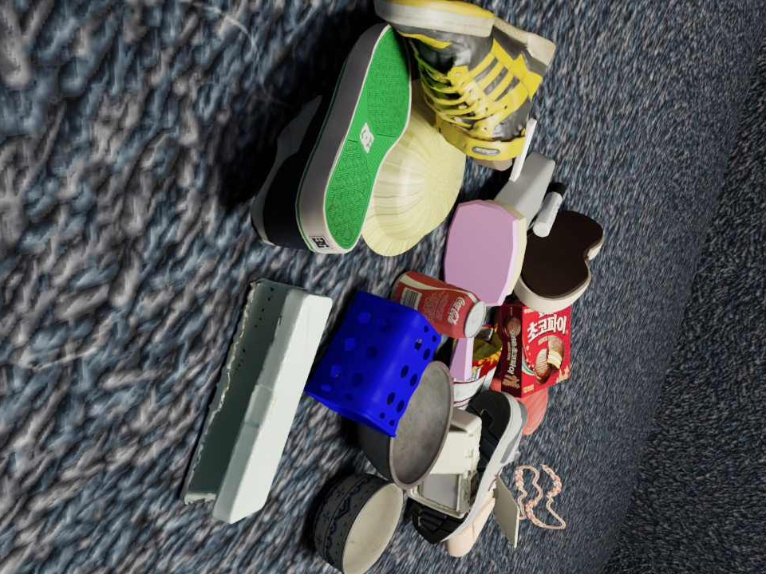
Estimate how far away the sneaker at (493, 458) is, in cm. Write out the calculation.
Edges: (512, 396), (425, 538)
Real size parallel to the image plane ≈ 23.6 cm
Size in the image = √((512 − 425)² + (538 − 396)²) = 167 px
Focal length ≈ 730 px
Depth = focal length × real size ÷ size in the image = 730 × 23.6 ÷ 167 = 103.2 cm
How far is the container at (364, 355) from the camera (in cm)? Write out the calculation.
Edges: (400, 303), (346, 418)
Real size parallel to the image plane ≈ 12.6 cm
Size in the image = √((400 − 346)² + (418 − 303)²) = 127 px
Depth = focal length × real size ÷ size in the image = 730 × 12.6 ÷ 127 = 72.4 cm
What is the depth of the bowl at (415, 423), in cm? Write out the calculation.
Edges: (363, 453), (451, 377)
Real size parallel to the image plane ≈ 13.2 cm
Size in the image = √((451 − 363)² + (453 − 377)²) = 116 px
Depth = focal length × real size ÷ size in the image = 730 × 13.2 ÷ 116 = 83.1 cm
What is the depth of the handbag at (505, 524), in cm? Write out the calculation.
Edges: (444, 544), (554, 502)
Real size parallel to the image plane ≈ 17.9 cm
Size in the image = √((554 − 444)² + (544 − 502)²) = 118 px
Depth = focal length × real size ÷ size in the image = 730 × 17.9 ÷ 118 = 110.7 cm
